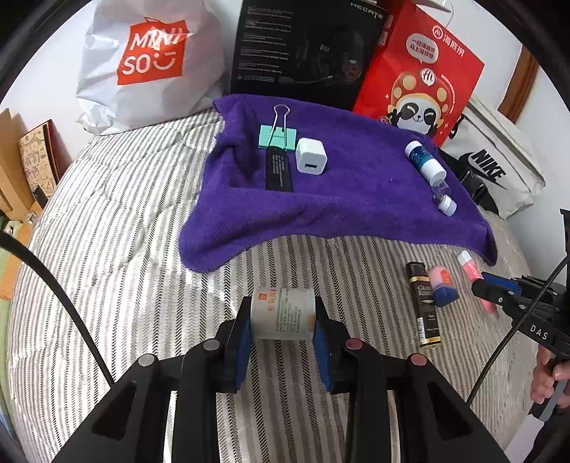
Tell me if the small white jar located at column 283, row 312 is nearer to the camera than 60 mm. nope
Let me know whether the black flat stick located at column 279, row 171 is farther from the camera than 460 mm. nope
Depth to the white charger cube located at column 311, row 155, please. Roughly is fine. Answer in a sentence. The white charger cube located at column 311, row 155 sits about 197 mm away.
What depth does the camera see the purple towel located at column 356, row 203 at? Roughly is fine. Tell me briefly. Roughly 155 mm.
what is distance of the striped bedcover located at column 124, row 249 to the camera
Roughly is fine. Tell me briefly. 140 mm or so.
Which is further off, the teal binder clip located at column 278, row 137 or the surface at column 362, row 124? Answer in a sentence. The surface at column 362, row 124 is further.
